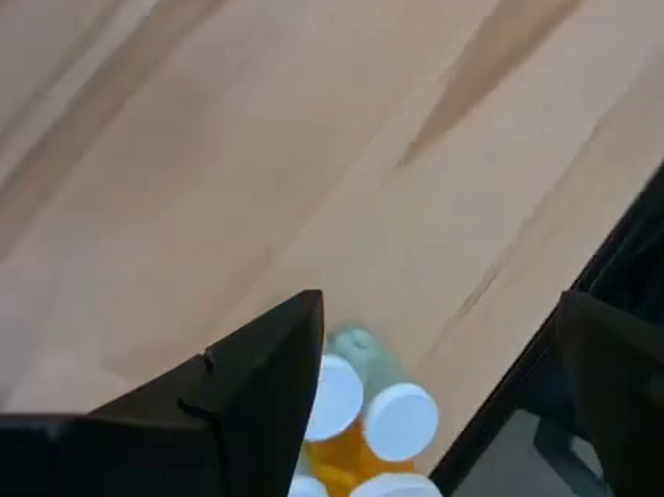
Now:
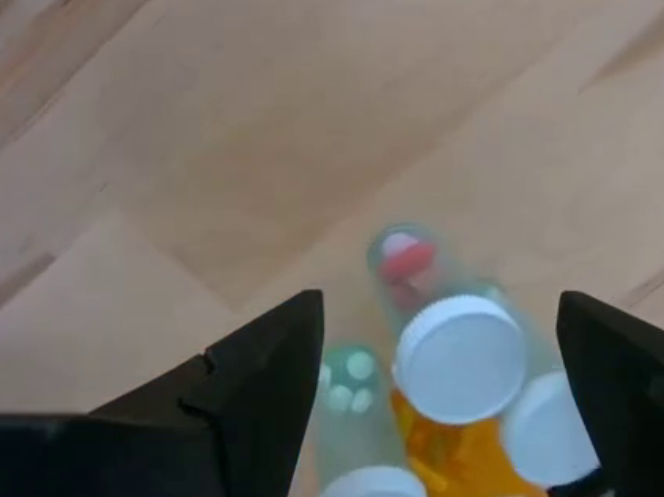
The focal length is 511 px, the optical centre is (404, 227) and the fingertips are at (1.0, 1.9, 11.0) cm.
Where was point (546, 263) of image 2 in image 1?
[394, 301]
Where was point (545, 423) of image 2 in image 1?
[394, 415]
